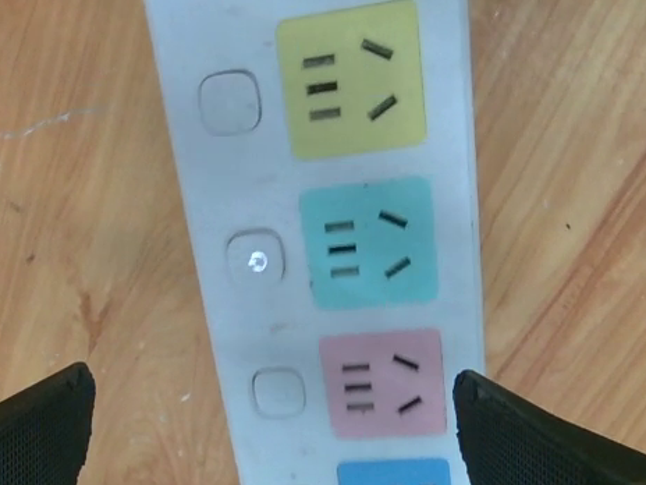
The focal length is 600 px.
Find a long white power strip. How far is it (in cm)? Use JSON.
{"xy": [309, 42], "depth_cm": 14.5}
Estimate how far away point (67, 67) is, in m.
0.187
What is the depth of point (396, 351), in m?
0.169
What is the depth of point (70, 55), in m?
0.186
